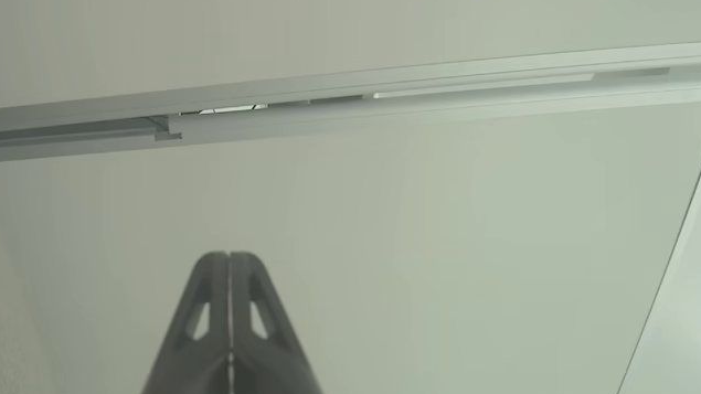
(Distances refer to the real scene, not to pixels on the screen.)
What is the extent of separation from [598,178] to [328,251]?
0.411 metres

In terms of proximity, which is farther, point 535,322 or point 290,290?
point 535,322

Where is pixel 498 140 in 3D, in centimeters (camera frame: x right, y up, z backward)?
(19.9, 7.7, -80.7)

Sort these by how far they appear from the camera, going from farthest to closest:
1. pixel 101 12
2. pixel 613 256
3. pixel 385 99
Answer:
pixel 613 256, pixel 385 99, pixel 101 12

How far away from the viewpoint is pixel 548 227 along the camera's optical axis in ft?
2.947

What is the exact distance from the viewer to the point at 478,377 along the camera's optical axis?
1.016 meters

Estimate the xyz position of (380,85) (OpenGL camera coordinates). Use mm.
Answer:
(36, 141, -718)

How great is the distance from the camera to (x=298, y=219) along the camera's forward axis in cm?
78.0

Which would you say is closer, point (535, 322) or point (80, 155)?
point (80, 155)

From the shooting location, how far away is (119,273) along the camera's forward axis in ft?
2.426

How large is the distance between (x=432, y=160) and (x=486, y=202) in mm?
116

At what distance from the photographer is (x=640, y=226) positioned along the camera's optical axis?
0.943 metres

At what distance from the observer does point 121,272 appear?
0.740 meters

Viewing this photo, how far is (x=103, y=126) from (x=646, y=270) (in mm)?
891

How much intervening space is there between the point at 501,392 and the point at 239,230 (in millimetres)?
606

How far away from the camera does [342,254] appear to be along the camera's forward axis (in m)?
0.826

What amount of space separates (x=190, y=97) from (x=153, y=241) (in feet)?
0.712

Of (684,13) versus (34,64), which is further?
(684,13)

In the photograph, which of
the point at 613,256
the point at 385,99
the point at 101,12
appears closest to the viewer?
the point at 101,12

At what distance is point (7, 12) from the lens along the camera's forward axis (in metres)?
0.545

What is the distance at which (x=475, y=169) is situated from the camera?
2.687 ft

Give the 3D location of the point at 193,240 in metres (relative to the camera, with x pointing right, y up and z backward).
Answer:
(-0.221, -0.061, -0.747)

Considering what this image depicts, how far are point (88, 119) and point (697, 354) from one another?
1151 mm
